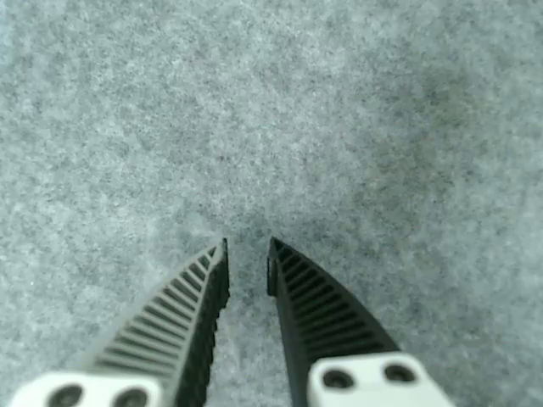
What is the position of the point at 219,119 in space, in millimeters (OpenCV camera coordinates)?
(-19, -31, 138)

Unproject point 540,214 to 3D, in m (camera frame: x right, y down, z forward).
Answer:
(0.102, 0.004, 0.146)

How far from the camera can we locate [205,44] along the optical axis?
13.7 centimetres

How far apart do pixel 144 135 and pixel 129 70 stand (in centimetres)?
2.3

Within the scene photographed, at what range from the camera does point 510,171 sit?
0.14 m

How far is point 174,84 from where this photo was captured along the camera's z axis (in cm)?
13.6

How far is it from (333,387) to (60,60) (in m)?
0.14

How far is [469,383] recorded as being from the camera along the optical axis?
0.15 meters

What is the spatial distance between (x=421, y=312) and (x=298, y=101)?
0.299 feet

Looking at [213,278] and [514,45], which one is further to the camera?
[514,45]

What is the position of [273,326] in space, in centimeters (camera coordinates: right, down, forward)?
(0.1, 4.5, 14.2)

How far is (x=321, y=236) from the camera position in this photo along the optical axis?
141mm

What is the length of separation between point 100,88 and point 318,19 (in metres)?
0.08

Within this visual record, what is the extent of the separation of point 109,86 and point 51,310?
3.26 inches

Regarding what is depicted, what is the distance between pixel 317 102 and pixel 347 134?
1.6 centimetres

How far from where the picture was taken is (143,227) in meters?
0.14

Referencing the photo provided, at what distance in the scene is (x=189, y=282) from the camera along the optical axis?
0.358 feet

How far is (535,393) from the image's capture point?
14.8 cm

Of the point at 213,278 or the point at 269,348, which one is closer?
the point at 213,278

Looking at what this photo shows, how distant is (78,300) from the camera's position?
0.451ft
